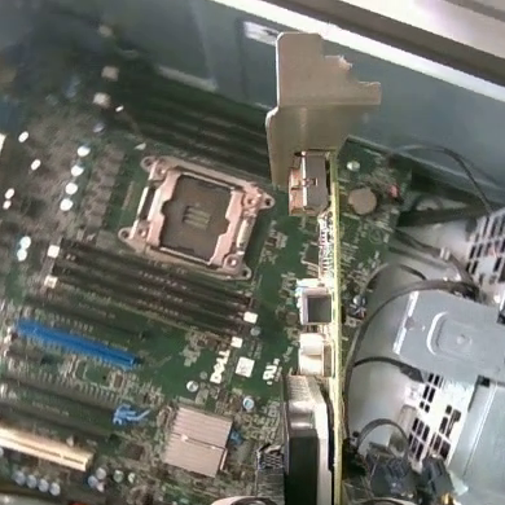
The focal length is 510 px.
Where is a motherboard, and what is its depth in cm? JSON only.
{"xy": [148, 299], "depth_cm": 37.9}
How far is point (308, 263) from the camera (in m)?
0.385
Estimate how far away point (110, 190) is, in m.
0.374
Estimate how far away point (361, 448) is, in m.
0.391
